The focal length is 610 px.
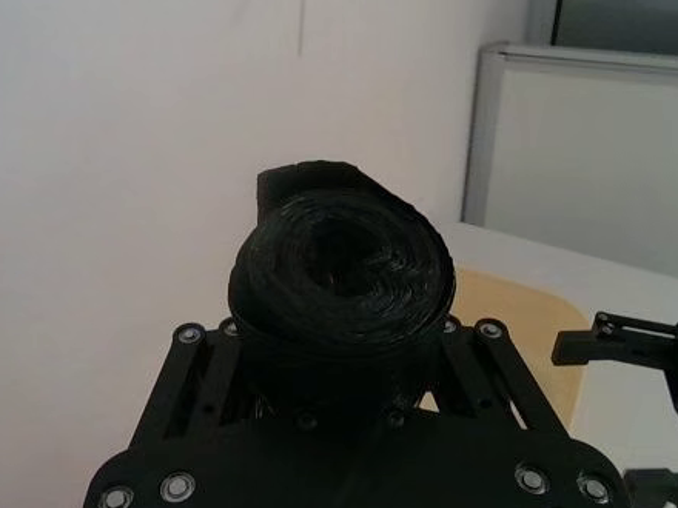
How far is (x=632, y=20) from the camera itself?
3.263ft

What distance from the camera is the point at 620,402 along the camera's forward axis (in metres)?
0.643

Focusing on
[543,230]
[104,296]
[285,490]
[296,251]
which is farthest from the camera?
[543,230]

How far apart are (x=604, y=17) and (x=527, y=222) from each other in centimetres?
37.5

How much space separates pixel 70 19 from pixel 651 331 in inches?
13.61

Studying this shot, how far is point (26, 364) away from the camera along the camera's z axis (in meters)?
0.326

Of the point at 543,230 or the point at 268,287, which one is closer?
the point at 268,287

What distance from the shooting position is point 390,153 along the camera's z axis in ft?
2.284

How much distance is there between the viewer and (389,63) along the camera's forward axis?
2.036 feet

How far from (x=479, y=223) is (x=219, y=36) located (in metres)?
0.719

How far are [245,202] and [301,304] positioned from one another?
0.355m

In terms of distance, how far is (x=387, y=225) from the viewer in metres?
0.140

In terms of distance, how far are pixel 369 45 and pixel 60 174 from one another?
0.351m

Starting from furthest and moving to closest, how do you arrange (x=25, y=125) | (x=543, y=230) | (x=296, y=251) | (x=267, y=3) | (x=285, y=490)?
1. (x=543, y=230)
2. (x=267, y=3)
3. (x=25, y=125)
4. (x=296, y=251)
5. (x=285, y=490)

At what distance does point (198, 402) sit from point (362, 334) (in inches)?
1.80

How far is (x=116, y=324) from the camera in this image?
381 millimetres

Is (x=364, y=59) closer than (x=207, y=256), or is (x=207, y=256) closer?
(x=207, y=256)

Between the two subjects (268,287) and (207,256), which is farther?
(207,256)

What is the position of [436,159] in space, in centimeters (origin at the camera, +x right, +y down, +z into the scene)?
(13.7, -13.4, 85.4)

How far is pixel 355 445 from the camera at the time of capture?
0.384 ft

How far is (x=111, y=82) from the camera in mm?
321

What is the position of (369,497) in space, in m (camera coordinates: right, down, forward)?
(0.005, 0.042, 0.107)

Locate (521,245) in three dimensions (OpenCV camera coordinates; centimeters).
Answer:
(27.4, -1.4, 92.4)
